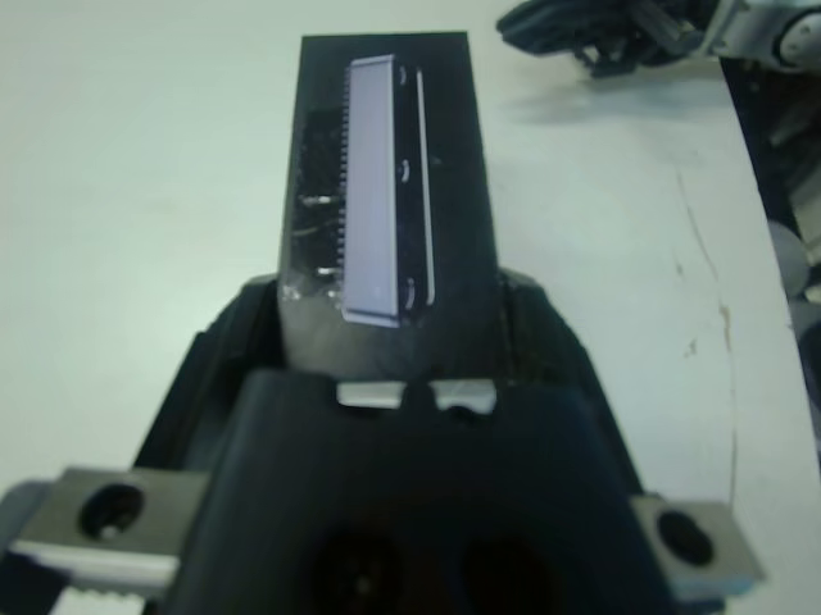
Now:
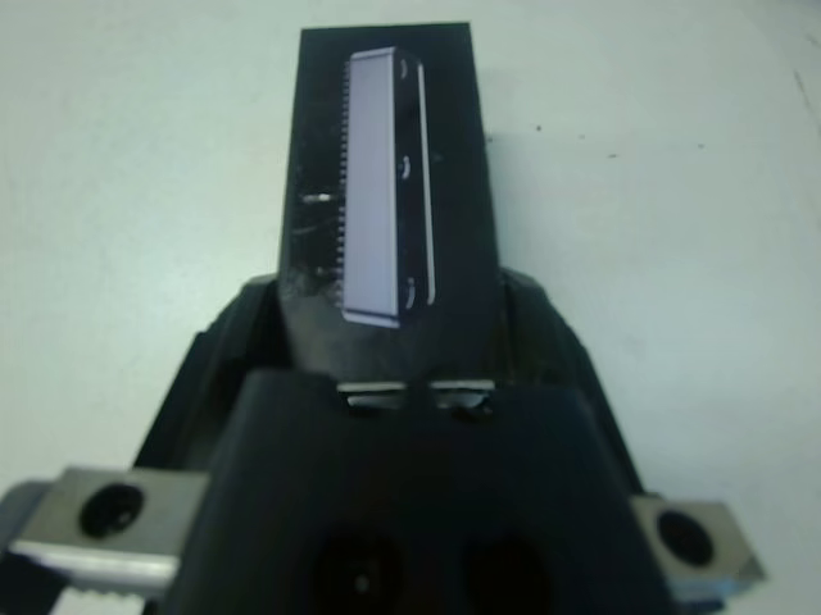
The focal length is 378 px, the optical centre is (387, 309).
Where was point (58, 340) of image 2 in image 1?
[179, 273]
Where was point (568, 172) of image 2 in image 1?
[518, 217]
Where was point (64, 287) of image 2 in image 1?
[188, 242]
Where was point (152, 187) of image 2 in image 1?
[255, 191]
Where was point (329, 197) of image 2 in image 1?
moved
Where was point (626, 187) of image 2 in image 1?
[553, 230]
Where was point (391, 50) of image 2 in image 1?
moved
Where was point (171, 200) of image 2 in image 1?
[267, 200]
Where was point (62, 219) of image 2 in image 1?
[192, 201]
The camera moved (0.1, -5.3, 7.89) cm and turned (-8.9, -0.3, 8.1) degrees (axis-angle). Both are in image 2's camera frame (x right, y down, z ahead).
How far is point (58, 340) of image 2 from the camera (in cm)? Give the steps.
Match in image 1: (179, 273)
Lens distortion: small
Corrected for the turn = (179, 273) rotated by (8.9, 0.3, -8.1) degrees = (170, 243)
Parallax in x = 170 − 58 = 112 px
Pixels from centre = 170 − 387 = -217 px
Depth = (focal length × move right − pixels from centre × move ahead) / parallax = (378 × 0.1 − (-217) × 7.89) / 112 = (37.8 − (-1712.13)) / 112 = 1749.93 / 112 = 15.6 cm
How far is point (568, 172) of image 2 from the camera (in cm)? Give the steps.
Match in image 1: (518, 217)
Lens distortion: small
Corrected for the turn = (518, 217) rotated by (8.9, 0.3, -8.1) degrees = (508, 133)
Parallax in x = 508 − 568 = -60 px
Pixels from centre = 508 − 387 = 121 px
Depth = (focal length × move right − pixels from centre × move ahead) / parallax = (378 × 0.1 − 121 × 7.89) / (-60) = (37.8 − 954.69) / (-60) = -916.89 / (-60) = 15.3 cm
